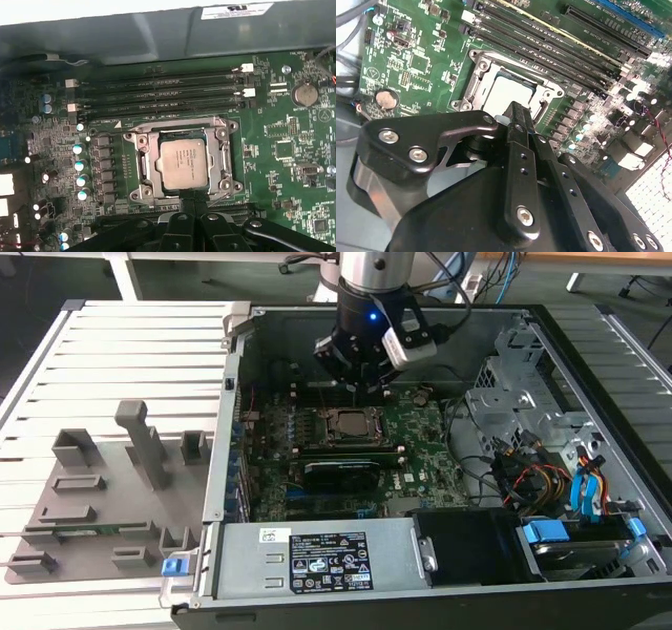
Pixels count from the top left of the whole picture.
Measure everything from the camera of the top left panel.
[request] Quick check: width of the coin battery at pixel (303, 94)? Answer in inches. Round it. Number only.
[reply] 1
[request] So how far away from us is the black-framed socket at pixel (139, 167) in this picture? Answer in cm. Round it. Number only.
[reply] 22
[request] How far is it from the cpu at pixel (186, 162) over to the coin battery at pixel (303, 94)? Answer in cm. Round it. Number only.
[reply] 12
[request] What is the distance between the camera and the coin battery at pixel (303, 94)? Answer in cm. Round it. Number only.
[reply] 22
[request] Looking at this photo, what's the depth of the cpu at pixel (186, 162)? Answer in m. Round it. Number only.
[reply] 0.22
